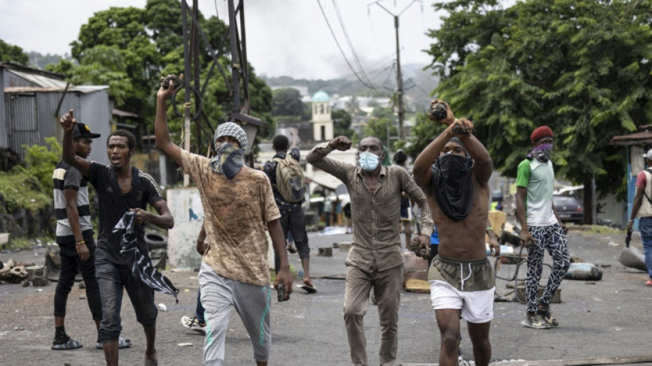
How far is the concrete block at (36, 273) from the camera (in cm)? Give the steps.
Endpoints: (25, 269), (46, 269)
Actual size ~ 30.9 cm
Apparent size = 46 - 25 = 21 px
Focal length ~ 820 px
Depth = focal length * actual size / apparent size = 820 * 30.9 / 21 = 1206.6 cm
